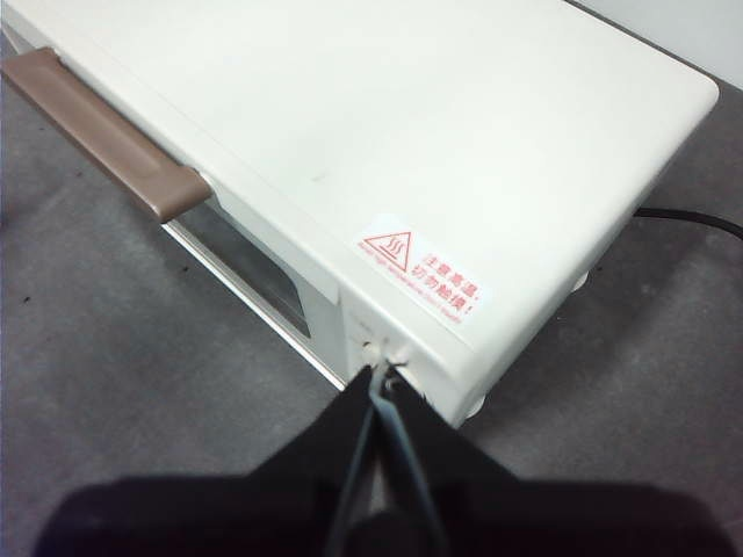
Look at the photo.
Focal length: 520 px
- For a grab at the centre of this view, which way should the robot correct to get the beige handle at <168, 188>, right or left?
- left
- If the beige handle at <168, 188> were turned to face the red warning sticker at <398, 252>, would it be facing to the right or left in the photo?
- right
